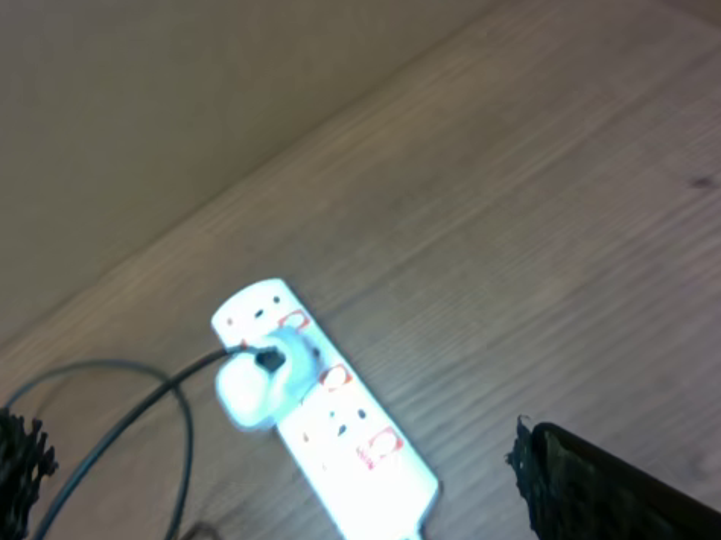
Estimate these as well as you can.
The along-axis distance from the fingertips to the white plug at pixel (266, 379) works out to 0.19 m.
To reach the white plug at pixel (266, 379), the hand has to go left.
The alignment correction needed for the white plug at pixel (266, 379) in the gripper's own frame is 0.02 m left and 0.13 m down.
